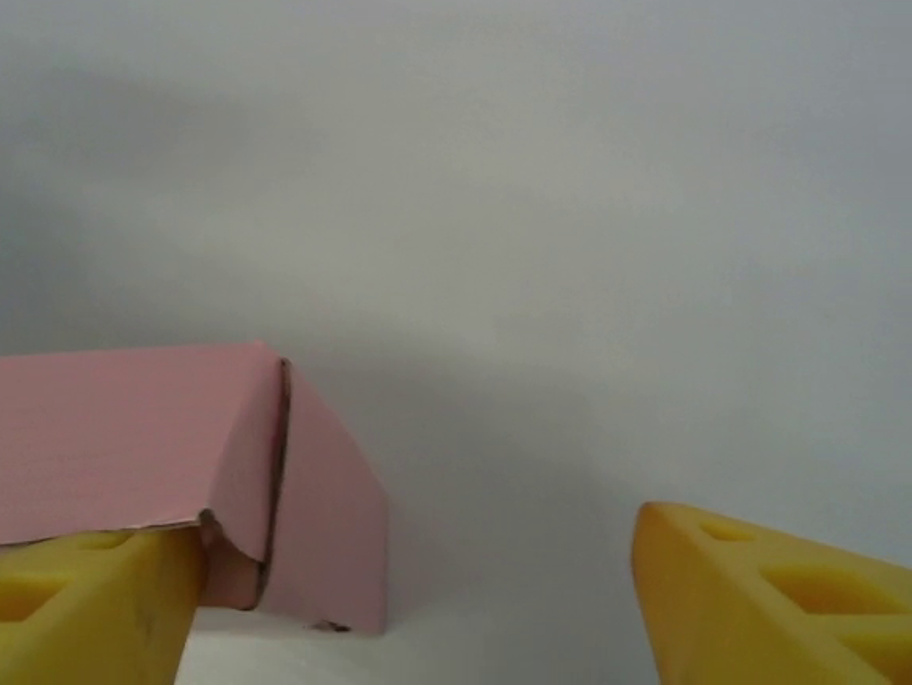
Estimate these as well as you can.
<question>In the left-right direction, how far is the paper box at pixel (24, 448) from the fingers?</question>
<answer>Just about 6.1 cm left.</answer>
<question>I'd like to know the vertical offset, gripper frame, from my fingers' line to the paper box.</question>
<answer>Go 1.2 cm up.</answer>
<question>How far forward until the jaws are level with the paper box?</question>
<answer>Looks like 0.7 cm.</answer>
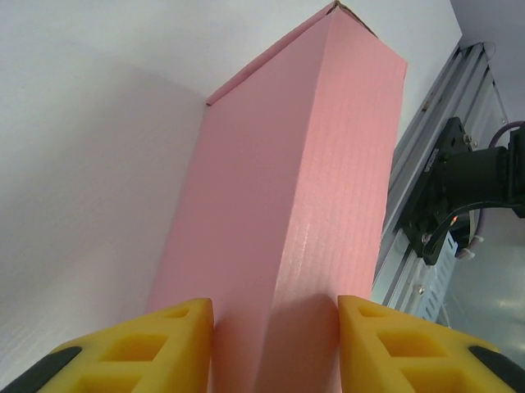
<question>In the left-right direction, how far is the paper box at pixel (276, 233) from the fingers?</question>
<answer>Just about 0.2 cm right.</answer>
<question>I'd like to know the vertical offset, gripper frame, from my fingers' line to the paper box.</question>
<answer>Go 2.5 cm up.</answer>
